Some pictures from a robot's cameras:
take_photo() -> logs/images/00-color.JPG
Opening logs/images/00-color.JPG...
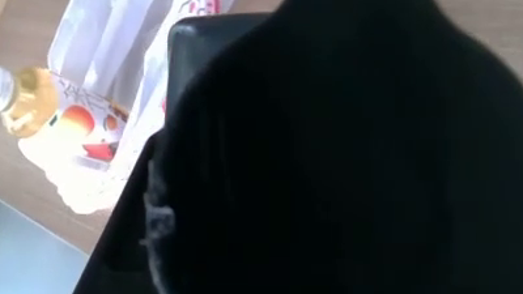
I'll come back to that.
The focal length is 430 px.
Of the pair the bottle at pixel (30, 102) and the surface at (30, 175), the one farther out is the surface at (30, 175).
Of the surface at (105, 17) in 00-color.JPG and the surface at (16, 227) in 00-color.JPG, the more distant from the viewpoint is the surface at (16, 227) in 00-color.JPG.
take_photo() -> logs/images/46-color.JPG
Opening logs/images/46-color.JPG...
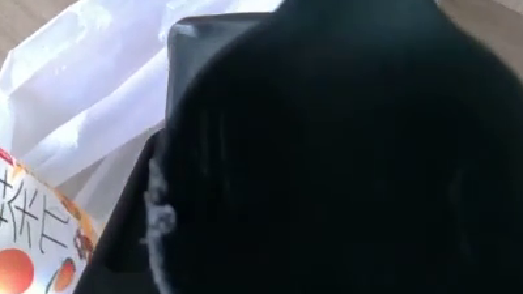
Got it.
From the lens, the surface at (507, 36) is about 32 centimeters away.
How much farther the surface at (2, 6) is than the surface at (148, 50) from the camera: 8 centimeters.
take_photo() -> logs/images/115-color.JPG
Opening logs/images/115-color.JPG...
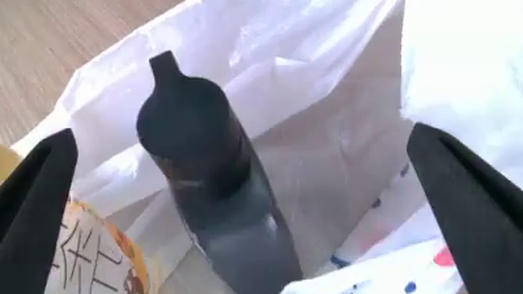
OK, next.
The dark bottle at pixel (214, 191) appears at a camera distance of 15 centimeters.
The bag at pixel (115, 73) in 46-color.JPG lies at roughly 29 centimeters from the camera.
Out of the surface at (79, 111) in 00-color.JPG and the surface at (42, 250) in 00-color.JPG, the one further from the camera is the surface at (42, 250) in 00-color.JPG.
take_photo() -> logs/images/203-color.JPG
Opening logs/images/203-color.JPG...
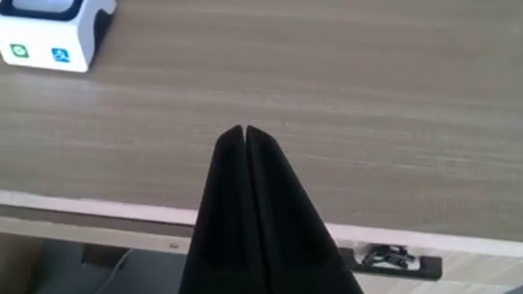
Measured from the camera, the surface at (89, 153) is 39 centimeters away.
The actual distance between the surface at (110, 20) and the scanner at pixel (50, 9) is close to 9 centimeters.
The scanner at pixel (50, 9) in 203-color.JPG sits 41 centimeters from the camera.
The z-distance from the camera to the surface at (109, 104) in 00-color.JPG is 45 centimeters.
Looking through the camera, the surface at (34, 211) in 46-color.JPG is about 18 centimeters away.
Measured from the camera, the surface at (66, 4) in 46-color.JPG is 36 centimeters away.
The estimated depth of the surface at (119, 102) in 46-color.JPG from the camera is 28 centimeters.
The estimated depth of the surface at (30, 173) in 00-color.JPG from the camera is 56 centimeters.
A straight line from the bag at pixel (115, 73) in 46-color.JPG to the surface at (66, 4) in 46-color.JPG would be 13 centimeters long.
